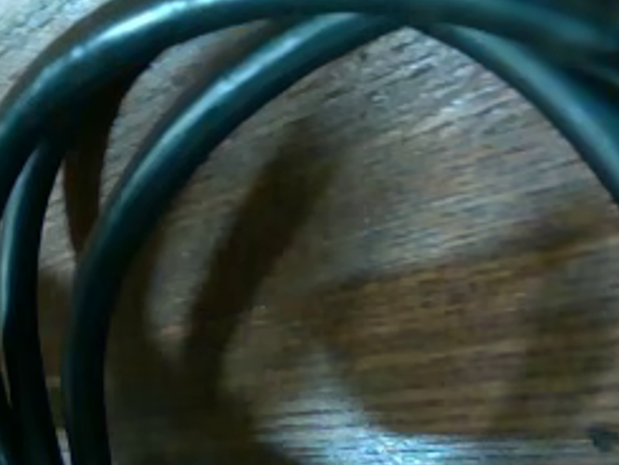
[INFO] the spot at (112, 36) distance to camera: 7.8 centimeters
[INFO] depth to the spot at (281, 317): 10.0 centimeters
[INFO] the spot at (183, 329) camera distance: 10.9 centimeters
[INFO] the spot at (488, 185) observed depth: 8.2 centimeters
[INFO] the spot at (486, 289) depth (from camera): 8.7 centimeters
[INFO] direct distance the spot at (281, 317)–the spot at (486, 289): 2.5 centimeters
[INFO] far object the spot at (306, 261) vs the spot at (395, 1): the spot at (306, 261)
